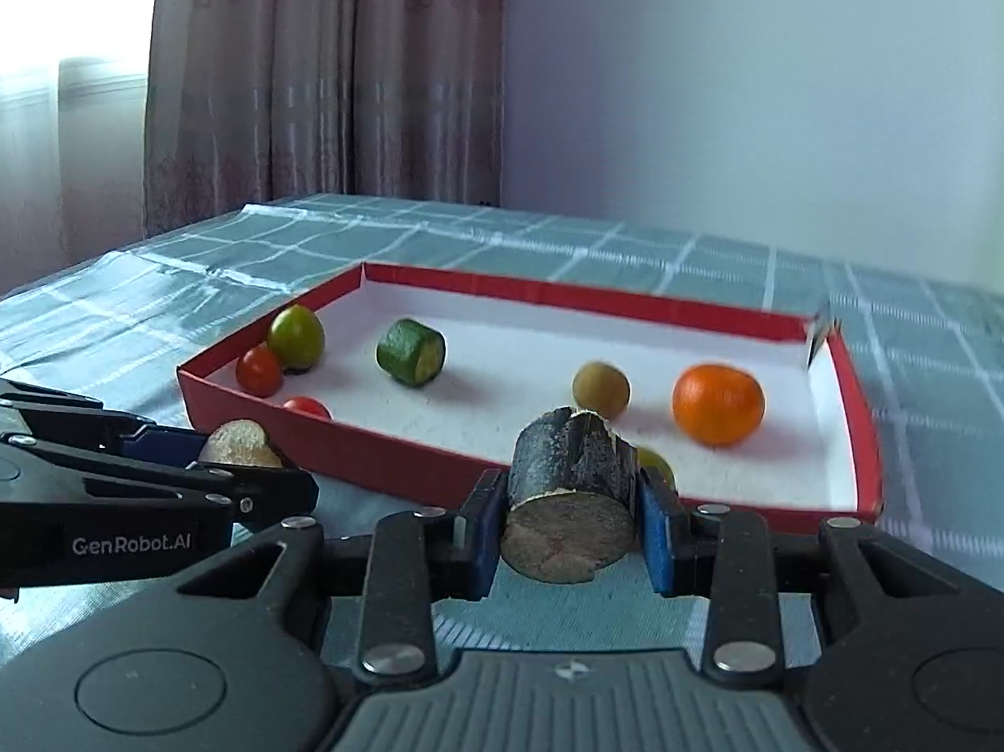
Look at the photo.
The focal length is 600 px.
The true width of the orange at <716, 405> is 44 millimeters.
